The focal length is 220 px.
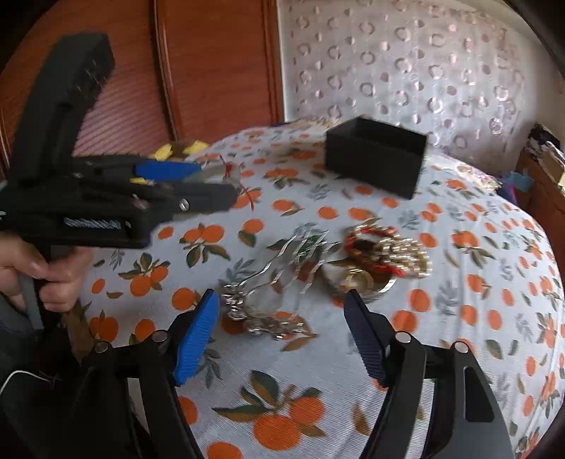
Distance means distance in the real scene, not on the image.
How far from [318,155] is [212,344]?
303mm

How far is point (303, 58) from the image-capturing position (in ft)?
5.254

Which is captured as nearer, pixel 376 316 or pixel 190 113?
pixel 376 316

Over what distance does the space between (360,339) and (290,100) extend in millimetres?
2451

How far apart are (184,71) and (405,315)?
1024 mm

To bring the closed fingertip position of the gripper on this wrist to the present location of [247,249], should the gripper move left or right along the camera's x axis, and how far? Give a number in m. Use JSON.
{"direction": "left", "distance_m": 0.031}

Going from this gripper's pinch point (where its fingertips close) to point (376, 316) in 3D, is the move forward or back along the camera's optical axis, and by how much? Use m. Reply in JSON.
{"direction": "back", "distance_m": 0.042}

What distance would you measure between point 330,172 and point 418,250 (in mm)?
162

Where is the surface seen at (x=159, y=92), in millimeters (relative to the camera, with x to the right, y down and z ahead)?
(-489, -585, 626)

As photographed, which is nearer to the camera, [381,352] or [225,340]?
[381,352]

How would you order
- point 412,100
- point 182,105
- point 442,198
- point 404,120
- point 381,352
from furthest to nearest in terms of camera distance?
point 404,120 → point 412,100 → point 182,105 → point 442,198 → point 381,352

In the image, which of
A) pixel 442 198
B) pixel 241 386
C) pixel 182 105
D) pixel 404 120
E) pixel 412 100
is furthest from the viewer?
pixel 404 120

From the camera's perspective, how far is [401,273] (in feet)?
0.484

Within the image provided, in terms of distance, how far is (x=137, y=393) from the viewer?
0.096 meters

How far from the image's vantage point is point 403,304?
0.139 meters

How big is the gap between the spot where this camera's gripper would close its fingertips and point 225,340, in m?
0.050

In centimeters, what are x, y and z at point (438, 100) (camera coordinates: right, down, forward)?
(133.8, -117.8, 120.2)

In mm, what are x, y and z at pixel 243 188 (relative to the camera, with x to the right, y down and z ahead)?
(-47, -63, 266)

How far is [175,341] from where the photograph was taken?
0.232ft

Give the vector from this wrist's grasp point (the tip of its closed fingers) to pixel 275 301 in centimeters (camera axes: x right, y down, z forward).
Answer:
(-0.6, 0.9, 2.3)

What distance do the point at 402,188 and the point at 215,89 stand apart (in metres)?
0.978

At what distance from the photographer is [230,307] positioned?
0.146 meters

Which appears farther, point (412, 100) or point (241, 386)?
point (412, 100)

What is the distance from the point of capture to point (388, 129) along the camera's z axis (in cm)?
29.0

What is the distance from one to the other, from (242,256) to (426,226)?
19.1cm

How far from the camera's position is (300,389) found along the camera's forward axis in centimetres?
10.6

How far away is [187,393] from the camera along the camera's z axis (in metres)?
0.103
